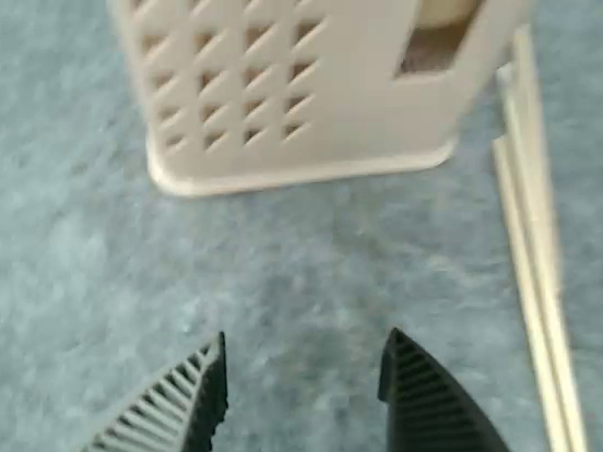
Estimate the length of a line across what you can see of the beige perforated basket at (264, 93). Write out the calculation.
Physical span ~ 12.8 cm
Edge pixels: (139, 97), (473, 97)
Span in pixels = 473 - 139 = 334 px
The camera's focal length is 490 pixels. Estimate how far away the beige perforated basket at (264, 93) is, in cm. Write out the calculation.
Depth = focal length * physical span / span in pixels = 490 * 12.8 / 334 = 18.8 cm
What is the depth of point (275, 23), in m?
0.147
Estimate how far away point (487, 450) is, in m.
0.084
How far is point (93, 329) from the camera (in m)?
0.194
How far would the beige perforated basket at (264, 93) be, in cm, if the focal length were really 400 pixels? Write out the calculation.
Depth = focal length * physical span / span in pixels = 400 * 12.8 / 334 = 15.3 cm
